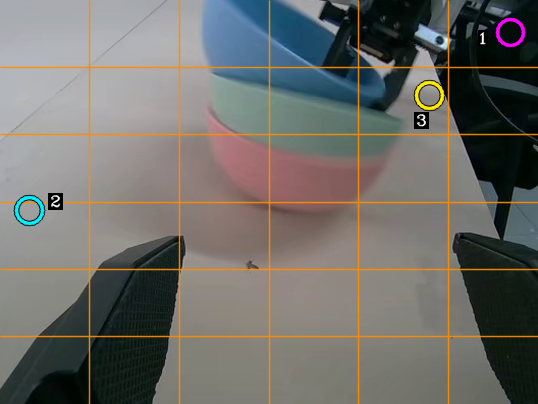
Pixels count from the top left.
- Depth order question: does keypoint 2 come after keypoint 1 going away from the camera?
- No
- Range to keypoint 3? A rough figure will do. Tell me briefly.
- The scene depth at keypoint 3 is 48 cm.
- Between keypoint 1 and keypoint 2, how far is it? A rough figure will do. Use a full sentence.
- Taking depth into account, keypoint 2 and keypoint 1 are 105 cm apart.
